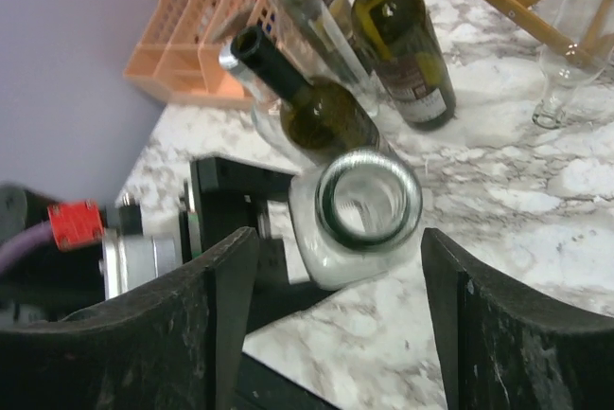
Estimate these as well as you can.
From the jaws, how far left or right is the marble, in centimetres?
26.5cm to the right
side-to-side offset of the bottle seen at 394,31 from fingertips
(in centimetres)
4.1cm to the right
At what distance from the camera does the bottle seen at 394,31 appear, in centimetres?
around 37.9cm
